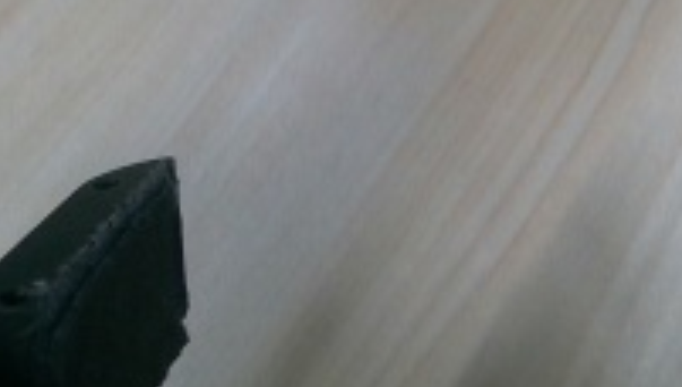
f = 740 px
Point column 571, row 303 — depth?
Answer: 5.2 inches.
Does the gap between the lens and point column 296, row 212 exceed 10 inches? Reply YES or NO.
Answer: NO.
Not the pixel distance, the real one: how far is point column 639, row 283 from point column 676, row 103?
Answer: 1.4 inches.
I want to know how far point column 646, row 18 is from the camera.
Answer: 5.7 inches.
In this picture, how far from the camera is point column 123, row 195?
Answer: 3.5 inches.
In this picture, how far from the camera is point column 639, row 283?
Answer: 5.2 inches.
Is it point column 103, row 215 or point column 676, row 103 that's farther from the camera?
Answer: Point column 676, row 103.
